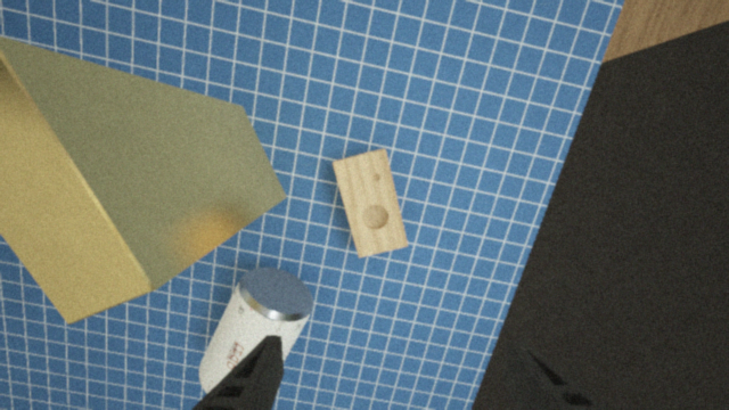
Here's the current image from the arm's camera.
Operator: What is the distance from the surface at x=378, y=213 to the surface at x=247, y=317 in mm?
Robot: 146
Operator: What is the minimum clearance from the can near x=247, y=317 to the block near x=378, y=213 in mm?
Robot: 63
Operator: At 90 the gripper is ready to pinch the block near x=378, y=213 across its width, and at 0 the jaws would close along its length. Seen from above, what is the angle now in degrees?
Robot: 75
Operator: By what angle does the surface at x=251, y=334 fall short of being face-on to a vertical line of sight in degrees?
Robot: 5
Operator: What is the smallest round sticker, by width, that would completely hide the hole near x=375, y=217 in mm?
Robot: 25
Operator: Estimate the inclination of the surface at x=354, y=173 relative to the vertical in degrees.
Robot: 90
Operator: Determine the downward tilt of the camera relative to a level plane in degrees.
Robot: 77
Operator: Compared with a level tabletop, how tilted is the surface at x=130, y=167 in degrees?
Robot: 90
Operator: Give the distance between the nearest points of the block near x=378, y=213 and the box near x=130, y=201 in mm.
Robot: 58
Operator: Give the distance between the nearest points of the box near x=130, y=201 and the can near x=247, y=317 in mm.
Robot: 52
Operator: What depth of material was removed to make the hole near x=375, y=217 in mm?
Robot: 8
